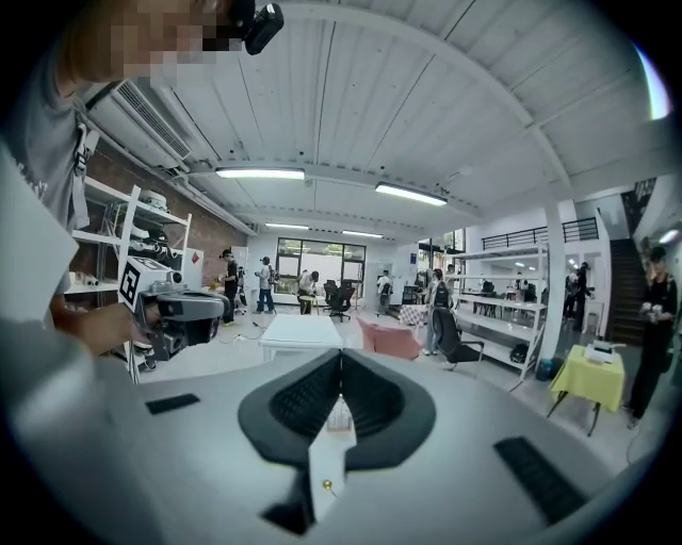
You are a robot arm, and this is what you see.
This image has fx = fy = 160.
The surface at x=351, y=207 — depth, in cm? 329.6 cm
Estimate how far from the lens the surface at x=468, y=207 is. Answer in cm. 245.0 cm
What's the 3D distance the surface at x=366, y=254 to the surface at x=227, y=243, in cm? 382.9 cm
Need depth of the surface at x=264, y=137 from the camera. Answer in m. 1.385 m
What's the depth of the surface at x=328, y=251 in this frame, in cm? 455.4 cm
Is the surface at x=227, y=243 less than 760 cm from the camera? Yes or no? Yes
